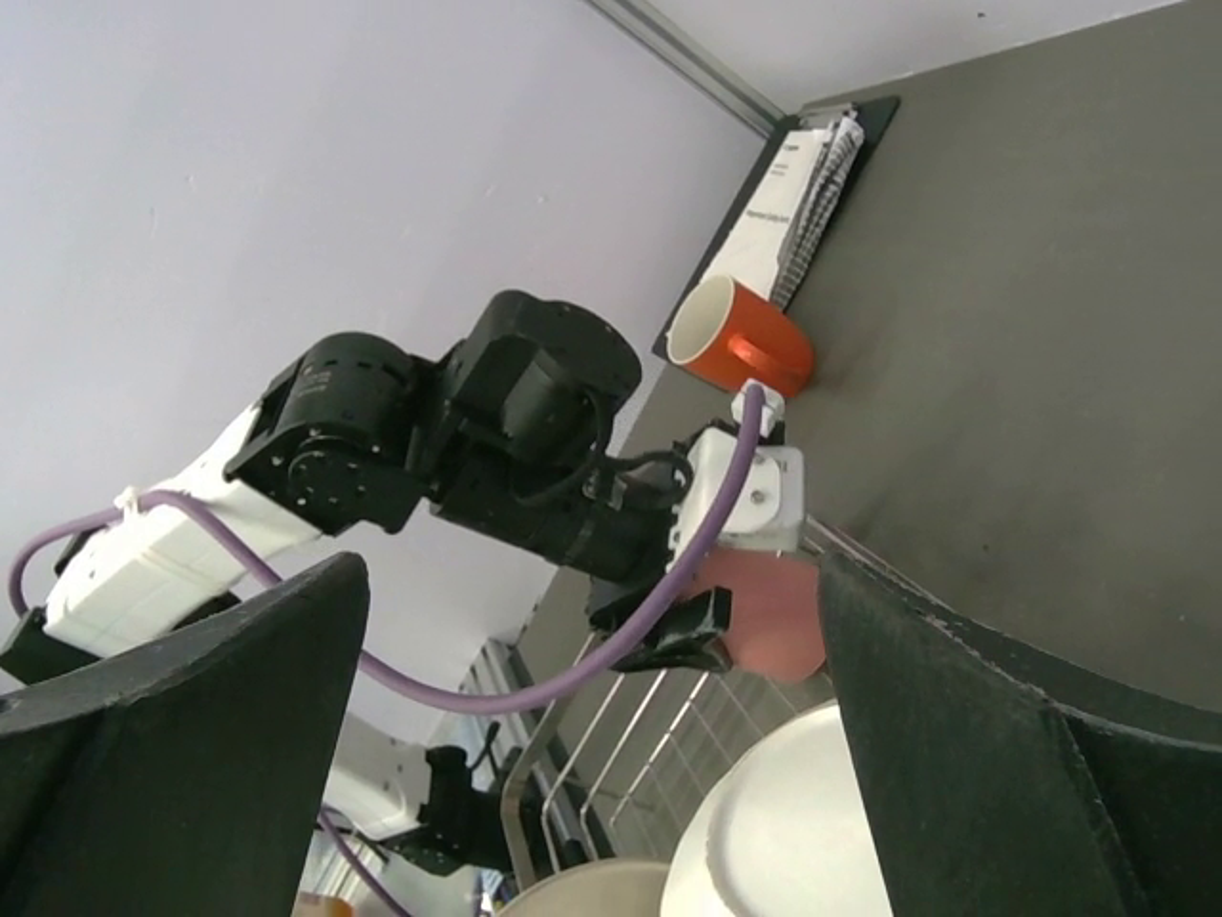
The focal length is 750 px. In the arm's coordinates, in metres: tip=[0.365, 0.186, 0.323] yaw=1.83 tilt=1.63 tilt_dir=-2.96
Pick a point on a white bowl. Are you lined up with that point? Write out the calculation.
White bowl: pixel (778, 845)
Spot straight below the gripper: right of the picture
Gap right in the picture ≈ -0.119 m
Gap up in the picture ≈ 0.017 m
Picture right, in the arm's axes = (cos(yaw), sin(yaw)) = (cos(1.83), sin(1.83)) = (-0.256, 0.967)
Picture up, in the arm's axes = (-sin(yaw), cos(yaw)) = (-0.967, -0.256)
Move = gap right × picture right + gap up × picture up = -0.119 × (-0.256, 0.967) + 0.017 × (-0.967, -0.256) = (0.014, -0.119) m
Target = tip + move = (0.365, 0.186) + (0.014, -0.119) = (0.379, 0.067) m
Distance to move = √(0.014² + (-0.119)²) = 0.120 m
Lined up (within 0.02 m)? 0.120 ≥ 0.02, so no
